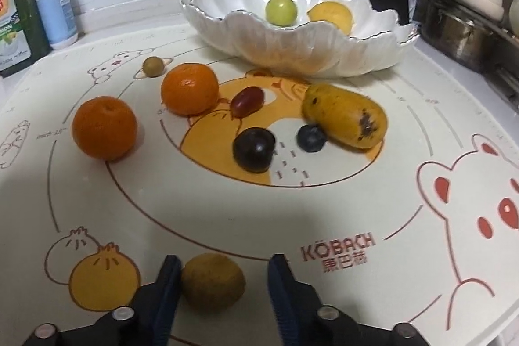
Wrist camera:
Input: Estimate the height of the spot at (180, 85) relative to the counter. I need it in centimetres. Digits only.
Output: 2.9
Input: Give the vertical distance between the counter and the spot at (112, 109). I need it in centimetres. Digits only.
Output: 3.6
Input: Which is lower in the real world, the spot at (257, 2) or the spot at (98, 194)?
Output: spot at (98, 194)
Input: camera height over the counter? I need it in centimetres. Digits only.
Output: 12.8
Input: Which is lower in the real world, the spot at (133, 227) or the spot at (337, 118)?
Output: spot at (133, 227)
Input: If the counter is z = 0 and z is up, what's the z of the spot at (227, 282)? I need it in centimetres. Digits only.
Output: 2.1
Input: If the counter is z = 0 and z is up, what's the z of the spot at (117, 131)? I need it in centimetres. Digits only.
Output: 2.7
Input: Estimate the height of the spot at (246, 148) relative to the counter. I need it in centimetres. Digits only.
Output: 1.7
